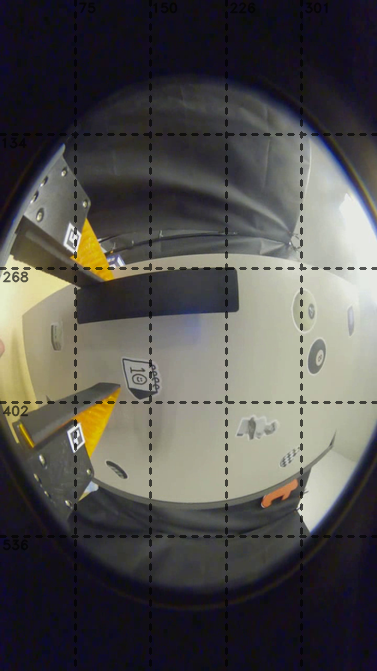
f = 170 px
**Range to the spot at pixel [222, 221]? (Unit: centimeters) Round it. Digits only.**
72

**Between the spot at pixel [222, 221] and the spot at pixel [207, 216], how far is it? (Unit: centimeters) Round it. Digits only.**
10

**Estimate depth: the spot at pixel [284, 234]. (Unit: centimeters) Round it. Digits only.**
71

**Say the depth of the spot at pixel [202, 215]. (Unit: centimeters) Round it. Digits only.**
69

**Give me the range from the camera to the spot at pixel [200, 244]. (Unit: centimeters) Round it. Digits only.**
77

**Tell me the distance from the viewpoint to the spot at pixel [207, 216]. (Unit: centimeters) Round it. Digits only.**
70

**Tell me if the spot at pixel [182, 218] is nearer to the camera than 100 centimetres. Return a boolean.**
True

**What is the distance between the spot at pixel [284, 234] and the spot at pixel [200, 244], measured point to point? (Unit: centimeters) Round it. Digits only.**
63

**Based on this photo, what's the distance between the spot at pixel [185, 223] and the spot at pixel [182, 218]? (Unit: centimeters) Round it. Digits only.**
3

